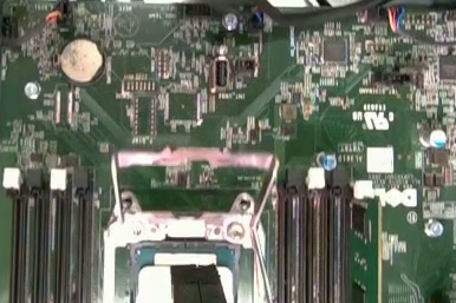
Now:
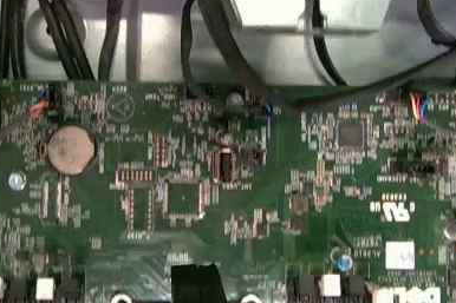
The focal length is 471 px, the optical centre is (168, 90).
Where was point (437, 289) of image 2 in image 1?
[414, 190]
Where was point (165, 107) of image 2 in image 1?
[167, 25]
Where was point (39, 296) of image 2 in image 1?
[53, 186]
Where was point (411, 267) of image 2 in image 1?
[390, 170]
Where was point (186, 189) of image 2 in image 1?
[185, 98]
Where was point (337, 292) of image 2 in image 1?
[321, 184]
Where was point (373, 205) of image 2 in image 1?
[356, 115]
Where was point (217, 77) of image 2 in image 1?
[214, 1]
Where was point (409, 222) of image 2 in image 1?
[388, 130]
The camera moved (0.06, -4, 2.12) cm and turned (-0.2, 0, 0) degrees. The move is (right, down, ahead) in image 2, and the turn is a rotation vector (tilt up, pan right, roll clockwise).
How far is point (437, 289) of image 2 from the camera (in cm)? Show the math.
Same point in image 1: (414, 190)
Lens distortion: small
Corrected for the turn = (414, 190) rotated by (0.2, 0, 0) degrees = (414, 188)
Shift in y = 188 - 289 = -101 px
Pixels from centre = 188 - 90 = 98 px
Depth = (focal length · move down - pixels from centre · move ahead) / shift = (471 · (-4) - 98 · 2.12) / (-101) = (-1884 - 207.76) / (-101) = -2091.76 / (-101) = 20.7 cm
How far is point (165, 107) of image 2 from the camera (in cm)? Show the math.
Same point in image 1: (167, 25)
Lens distortion: small
Corrected for the turn = (167, 25) rotated by (0.2, 0, 0) degrees = (167, 23)
Shift in y = 23 - 107 = -84 px
Pixels from centre = 23 - 90 = -67 px
Depth = (focal length · move down - pixels from centre · move ahead) / shift = (471 · (-4) - (-67) · 2.12) / (-84) = (-1884 - (-142.04)) / (-84) = -1741.96 / (-84) = 20.7 cm
